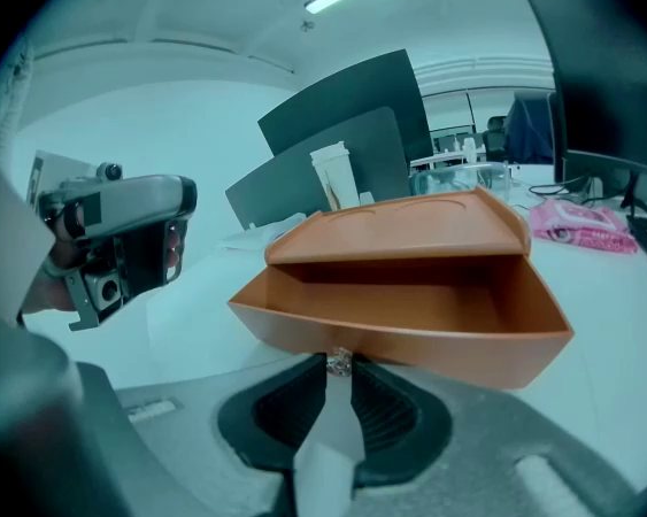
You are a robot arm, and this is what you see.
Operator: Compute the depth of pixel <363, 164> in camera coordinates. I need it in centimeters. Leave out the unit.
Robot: 43.1
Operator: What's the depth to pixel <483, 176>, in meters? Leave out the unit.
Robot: 0.285
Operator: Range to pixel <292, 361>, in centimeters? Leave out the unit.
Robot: 8.8
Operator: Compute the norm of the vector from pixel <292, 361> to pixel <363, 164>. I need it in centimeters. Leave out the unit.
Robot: 48.0
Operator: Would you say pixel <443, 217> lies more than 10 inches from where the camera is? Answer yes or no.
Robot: no
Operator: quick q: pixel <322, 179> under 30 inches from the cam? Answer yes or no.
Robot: yes
